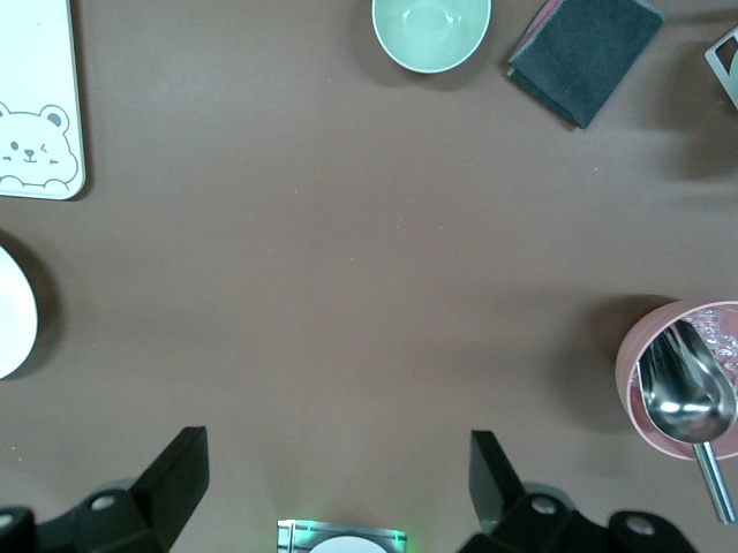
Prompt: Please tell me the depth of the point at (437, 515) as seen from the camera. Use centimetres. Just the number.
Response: 65.6

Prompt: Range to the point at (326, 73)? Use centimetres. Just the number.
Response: 51.1

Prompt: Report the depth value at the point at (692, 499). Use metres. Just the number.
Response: 0.635

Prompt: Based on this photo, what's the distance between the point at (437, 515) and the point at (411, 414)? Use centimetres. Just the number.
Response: 17.4

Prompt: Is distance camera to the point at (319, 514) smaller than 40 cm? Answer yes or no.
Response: no

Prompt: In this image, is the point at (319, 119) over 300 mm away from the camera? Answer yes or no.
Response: yes

